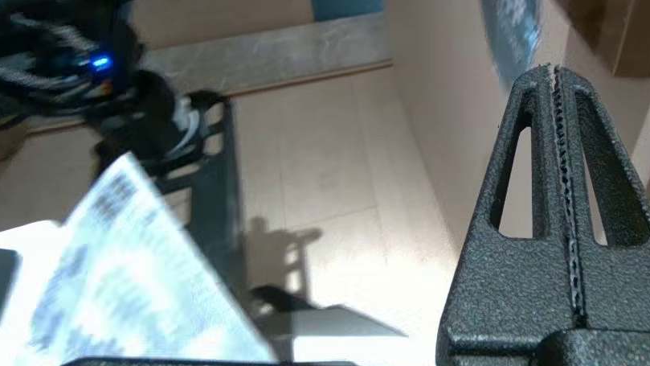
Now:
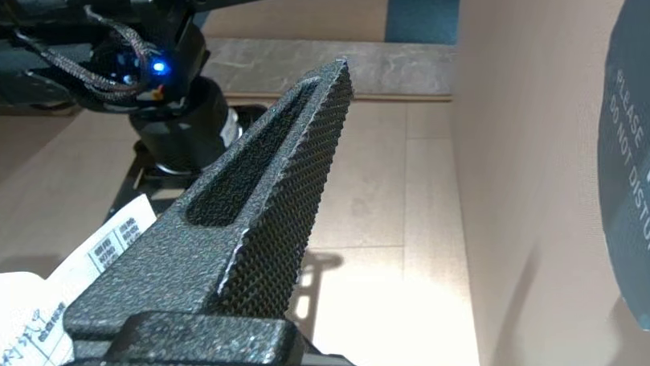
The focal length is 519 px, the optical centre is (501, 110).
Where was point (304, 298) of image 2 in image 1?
[295, 273]
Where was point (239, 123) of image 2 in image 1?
[190, 107]
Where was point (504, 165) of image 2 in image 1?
[448, 97]
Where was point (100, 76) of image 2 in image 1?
[47, 78]
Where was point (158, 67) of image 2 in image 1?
[99, 62]
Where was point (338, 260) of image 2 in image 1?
[318, 232]
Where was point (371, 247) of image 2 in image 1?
[346, 214]
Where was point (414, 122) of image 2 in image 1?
[360, 92]
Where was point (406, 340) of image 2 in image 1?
[398, 287]
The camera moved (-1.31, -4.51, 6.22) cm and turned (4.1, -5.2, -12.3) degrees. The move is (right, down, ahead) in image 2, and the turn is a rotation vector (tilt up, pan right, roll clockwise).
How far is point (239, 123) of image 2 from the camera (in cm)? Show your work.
Same point in image 1: (190, 107)
Lens distortion: small
Without the rotation = (190, 107) rotated by (-4.1, 5.2, 12.3) degrees = (255, 85)
Shift in y = 85 - 123 = -38 px
Pixels from centre = 85 - 110 = -25 px
Depth = (focal length * move down - pixels from centre * move ahead) / shift = (519 * (-4.51) - (-25) * 6.22) / (-38) = (-2340.69 - (-155.5)) / (-38) = -2185.19 / (-38) = 57.5 cm
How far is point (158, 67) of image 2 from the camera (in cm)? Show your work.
Same point in image 1: (99, 62)
Lens distortion: small
Without the rotation = (99, 62) rotated by (-4.1, 5.2, 12.3) degrees = (186, 27)
Shift in y = 27 - 67 = -40 px
Pixels from centre = 27 - 110 = -83 px
Depth = (focal length * move down - pixels from centre * move ahead) / shift = (519 * (-4.51) - (-83) * 6.22) / (-40) = (-2340.69 - (-516.26)) / (-40) = -1824.43 / (-40) = 45.6 cm
